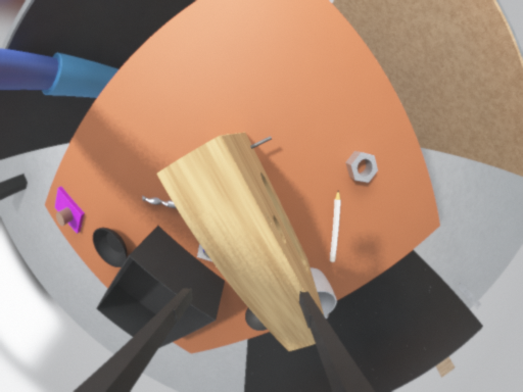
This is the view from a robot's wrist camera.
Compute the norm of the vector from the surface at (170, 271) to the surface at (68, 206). 0.282 m
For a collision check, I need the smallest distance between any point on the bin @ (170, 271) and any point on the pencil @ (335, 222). 0.185 m
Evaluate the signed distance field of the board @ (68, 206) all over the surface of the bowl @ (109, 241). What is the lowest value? 0.054 m
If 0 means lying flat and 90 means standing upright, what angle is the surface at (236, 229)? 0°
